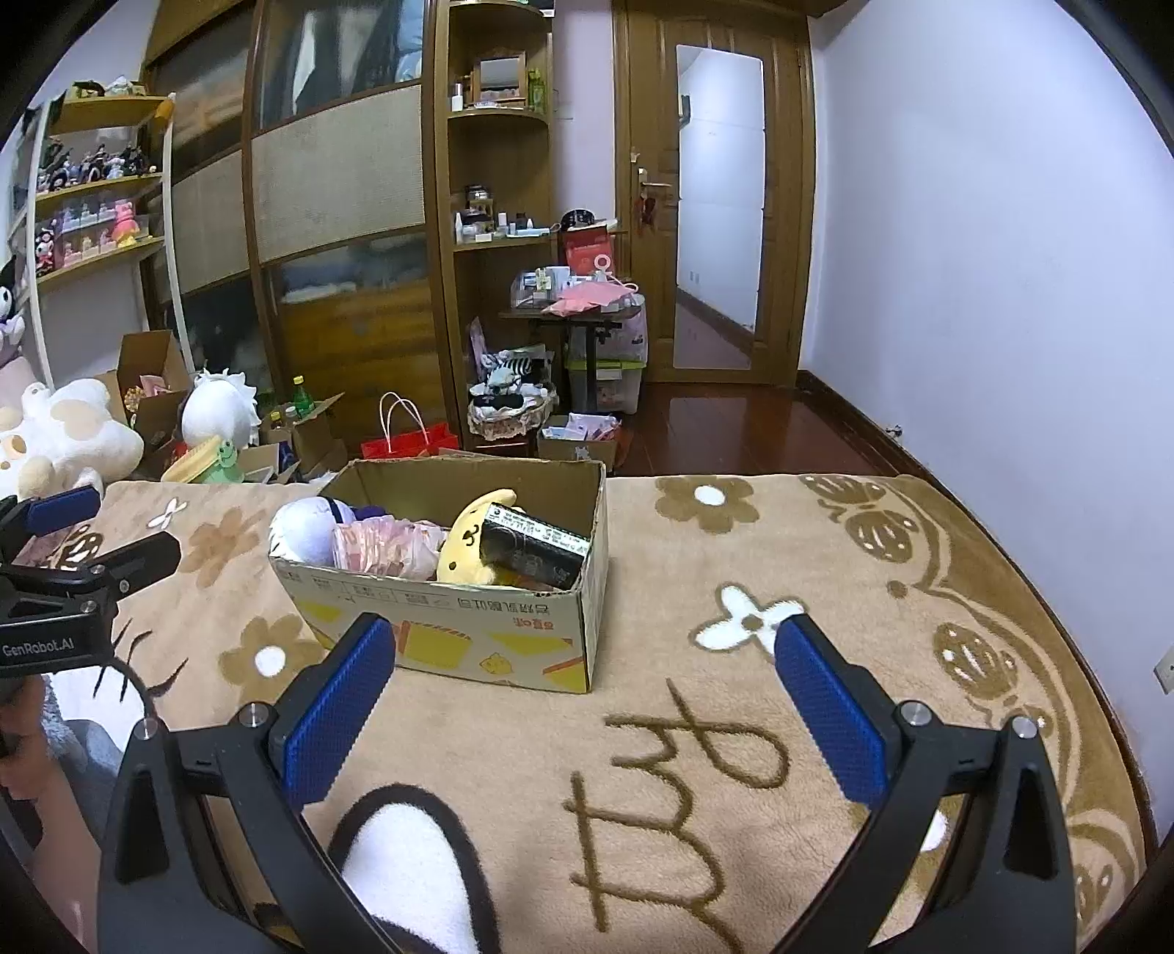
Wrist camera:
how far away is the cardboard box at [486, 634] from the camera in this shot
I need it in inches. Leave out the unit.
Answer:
10.7
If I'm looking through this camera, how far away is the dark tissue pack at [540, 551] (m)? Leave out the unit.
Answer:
0.263
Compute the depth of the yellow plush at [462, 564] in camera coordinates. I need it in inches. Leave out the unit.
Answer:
11.6
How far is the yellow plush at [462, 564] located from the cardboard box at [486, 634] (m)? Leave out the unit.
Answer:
0.051
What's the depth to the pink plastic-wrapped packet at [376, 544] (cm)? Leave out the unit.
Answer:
29.5
